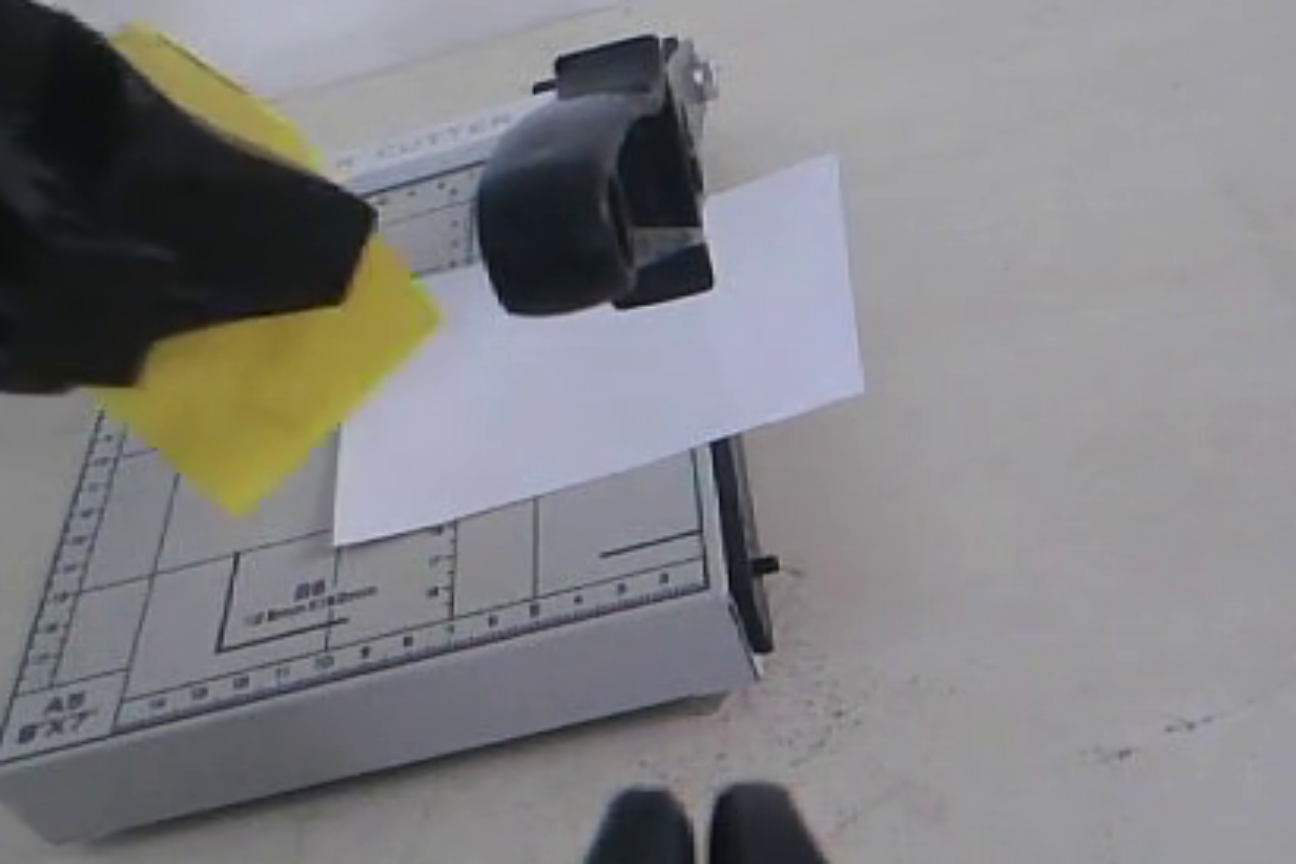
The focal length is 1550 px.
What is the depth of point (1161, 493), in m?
0.37
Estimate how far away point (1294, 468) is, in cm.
36.1
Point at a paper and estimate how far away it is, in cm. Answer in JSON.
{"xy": [512, 408], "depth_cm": 39.4}
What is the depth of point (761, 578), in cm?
38.1
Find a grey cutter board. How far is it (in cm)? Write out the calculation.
Pixel: (219, 660)
Edges: (34, 626), (755, 664)
Apparent size = √((755 − 34)² + (664 − 626)²) = 722 px
Physical size ≈ 17.9 cm
Distance from the camera = focal length × physical size / apparent size = 1550 × 17.9 / 722 = 38.4 cm
